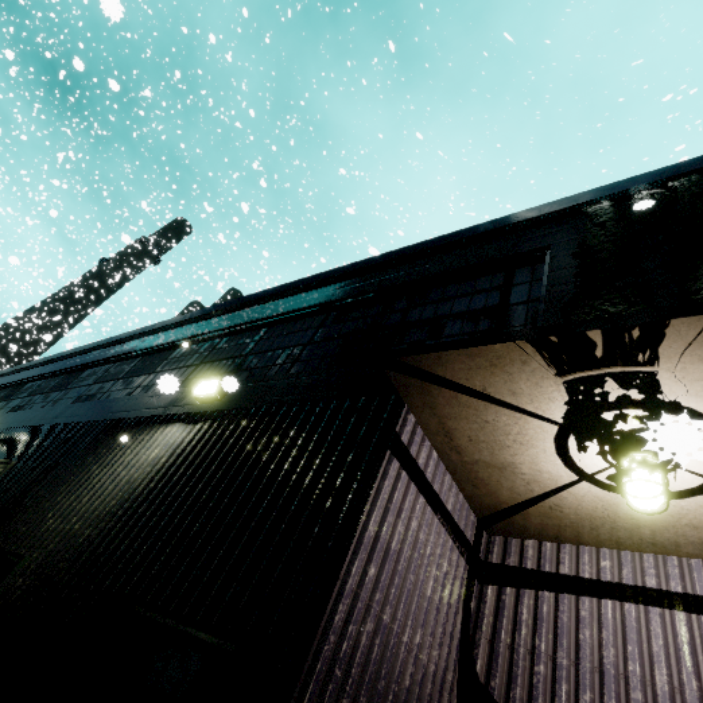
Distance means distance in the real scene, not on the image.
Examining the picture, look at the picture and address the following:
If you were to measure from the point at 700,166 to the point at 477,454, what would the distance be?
3.42 metres

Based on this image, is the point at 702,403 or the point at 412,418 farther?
the point at 412,418

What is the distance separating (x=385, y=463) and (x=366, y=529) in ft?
1.59

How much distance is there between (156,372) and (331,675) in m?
6.60

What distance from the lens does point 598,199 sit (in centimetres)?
437

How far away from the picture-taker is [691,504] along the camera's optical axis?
3.13 metres

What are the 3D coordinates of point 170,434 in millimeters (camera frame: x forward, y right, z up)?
(5408, -2201, -996)

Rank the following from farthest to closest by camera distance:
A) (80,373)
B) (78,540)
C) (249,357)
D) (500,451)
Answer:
(80,373) → (249,357) → (78,540) → (500,451)

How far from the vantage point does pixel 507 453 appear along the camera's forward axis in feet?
11.6

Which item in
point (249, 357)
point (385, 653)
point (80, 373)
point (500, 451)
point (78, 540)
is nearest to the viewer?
point (385, 653)

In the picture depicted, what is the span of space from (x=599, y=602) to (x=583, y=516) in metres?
0.68

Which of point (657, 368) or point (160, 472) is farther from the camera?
point (160, 472)

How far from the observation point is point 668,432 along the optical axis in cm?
128

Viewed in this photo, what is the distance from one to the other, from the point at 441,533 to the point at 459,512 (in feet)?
1.41

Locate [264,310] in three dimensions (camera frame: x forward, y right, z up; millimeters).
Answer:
(7248, -1445, 704)

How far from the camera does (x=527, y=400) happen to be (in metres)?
3.05

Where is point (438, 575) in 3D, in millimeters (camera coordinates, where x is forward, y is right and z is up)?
(3667, 726, -1846)

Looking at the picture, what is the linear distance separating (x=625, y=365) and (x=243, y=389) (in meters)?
4.10

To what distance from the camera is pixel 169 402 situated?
245 inches

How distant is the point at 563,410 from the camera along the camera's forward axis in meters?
2.98

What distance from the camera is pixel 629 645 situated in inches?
132

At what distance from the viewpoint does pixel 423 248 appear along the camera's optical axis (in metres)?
5.60

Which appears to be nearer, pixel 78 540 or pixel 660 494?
pixel 660 494
